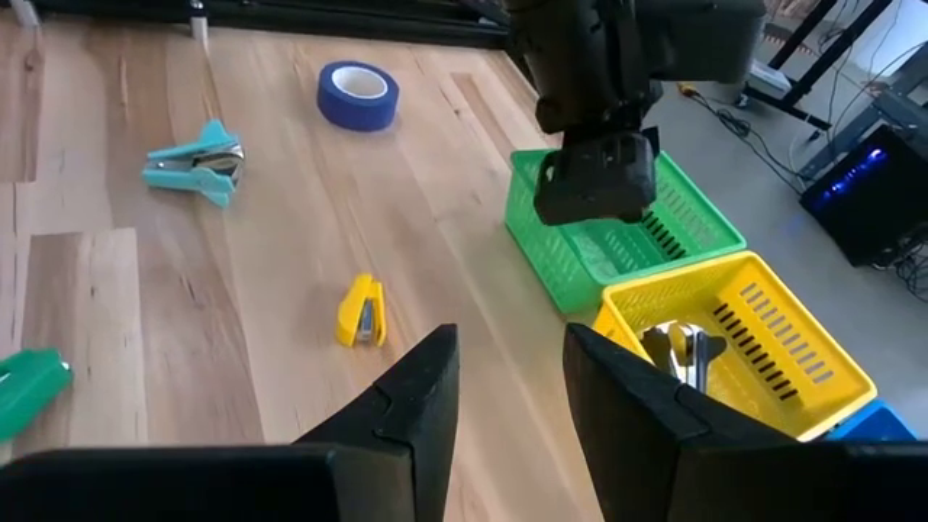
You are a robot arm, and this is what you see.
1. In the camera's view, shifting the gripper which way, right or left, would widen the sideways gap to the staple remover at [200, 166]?
a. right
b. left
a
2. If the two vertical halves of the frame changed places, would the staple remover be found to the left of the centre line?
a. no
b. yes
a
